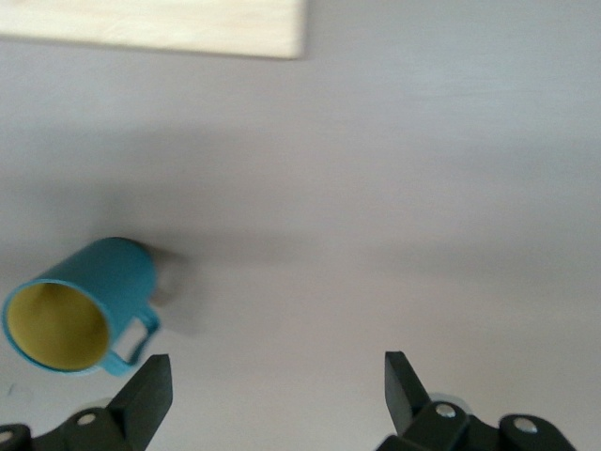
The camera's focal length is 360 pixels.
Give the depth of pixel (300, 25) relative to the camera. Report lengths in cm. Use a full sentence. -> In camera coordinates, pixel (300, 25) has a depth of 28.6 cm.
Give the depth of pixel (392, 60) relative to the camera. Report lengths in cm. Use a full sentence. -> In camera coordinates, pixel (392, 60) has a depth of 29.5 cm.
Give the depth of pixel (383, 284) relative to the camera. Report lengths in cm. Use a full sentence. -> In camera coordinates, pixel (383, 284) has a depth of 35.9 cm.
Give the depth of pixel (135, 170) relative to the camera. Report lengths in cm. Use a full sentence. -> In camera coordinates, pixel (135, 170) has a depth of 32.0 cm.
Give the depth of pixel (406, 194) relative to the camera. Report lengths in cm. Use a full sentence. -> In camera coordinates, pixel (406, 194) has a depth of 33.1 cm.
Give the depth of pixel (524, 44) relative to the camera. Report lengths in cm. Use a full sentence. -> In camera coordinates, pixel (524, 44) has a depth of 29.2 cm.
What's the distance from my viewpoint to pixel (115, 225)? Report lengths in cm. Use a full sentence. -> The camera sees pixel (115, 225) at a depth of 33.6 cm.
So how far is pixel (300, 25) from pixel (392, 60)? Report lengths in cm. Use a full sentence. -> From pixel (300, 25) to pixel (392, 60) it is 7.9 cm.
